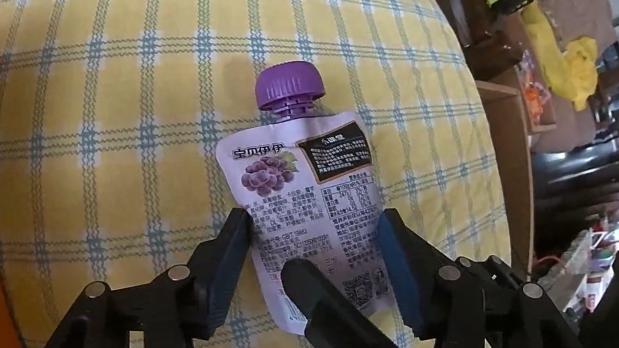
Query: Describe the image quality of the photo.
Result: Fairly clear, slightly soft, dim background
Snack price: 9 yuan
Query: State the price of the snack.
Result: The snack costs 9 yuan.
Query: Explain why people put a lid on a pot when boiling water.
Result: A lid keeps the heat in so the water boils faster.
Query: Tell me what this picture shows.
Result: A black gripper is reaching around a capped pouch with grapes printed on it, which lies on a checked cloth.
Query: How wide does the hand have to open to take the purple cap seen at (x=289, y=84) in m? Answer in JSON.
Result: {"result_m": 0.030}
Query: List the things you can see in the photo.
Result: There is a pouch with a purple cap, a yellow and blue checked cloth, black gripper fingers, and some clutter at the right side.
